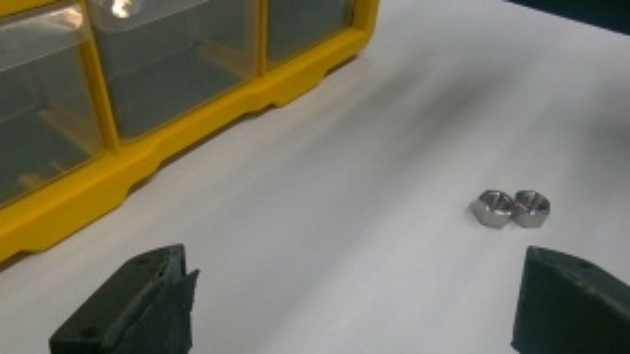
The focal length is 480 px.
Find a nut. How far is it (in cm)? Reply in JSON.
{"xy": [491, 206], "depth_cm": 28.4}
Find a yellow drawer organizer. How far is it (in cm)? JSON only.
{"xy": [29, 87], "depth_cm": 20.8}
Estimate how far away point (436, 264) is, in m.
0.265
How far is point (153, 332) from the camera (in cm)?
7.7
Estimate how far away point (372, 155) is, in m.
0.326
